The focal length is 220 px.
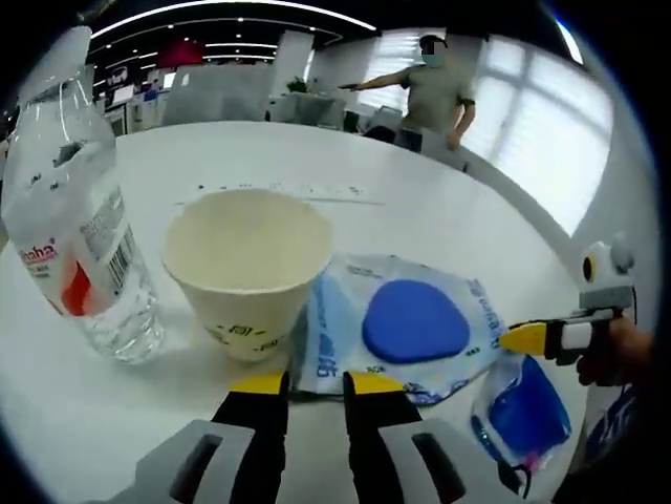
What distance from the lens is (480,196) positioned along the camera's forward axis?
604mm

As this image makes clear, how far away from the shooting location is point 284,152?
40.5cm

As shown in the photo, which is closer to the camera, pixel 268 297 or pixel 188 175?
pixel 268 297

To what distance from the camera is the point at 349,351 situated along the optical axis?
0.134 metres

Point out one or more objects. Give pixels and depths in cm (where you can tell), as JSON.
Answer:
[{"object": "person", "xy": [435, 89]}, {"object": "clear plastic water bottle", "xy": [79, 231]}, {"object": "smaller blue pouch", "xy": [524, 415]}, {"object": "pale blue wipes packet", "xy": [404, 326], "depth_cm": 15.3}, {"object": "paper cup", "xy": [249, 268]}, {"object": "white tabletop", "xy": [419, 200], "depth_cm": 38.2}]

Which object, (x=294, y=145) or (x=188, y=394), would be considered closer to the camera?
(x=188, y=394)

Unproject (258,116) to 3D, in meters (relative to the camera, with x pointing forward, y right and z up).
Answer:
(0.737, -0.282, 0.626)

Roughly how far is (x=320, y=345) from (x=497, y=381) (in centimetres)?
17.7

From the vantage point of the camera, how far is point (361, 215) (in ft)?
0.921

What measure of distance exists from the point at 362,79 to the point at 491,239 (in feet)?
15.829

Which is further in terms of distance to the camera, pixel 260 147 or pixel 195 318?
pixel 260 147

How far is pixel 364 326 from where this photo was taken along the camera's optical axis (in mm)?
148

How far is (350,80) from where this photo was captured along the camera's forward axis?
344.7 cm

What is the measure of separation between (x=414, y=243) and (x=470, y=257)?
4.11 inches

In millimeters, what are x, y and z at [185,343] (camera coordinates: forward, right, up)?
(121, -95, -51)

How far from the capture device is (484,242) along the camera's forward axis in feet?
1.112

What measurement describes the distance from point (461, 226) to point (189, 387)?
1.462ft

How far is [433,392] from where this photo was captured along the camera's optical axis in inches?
5.08
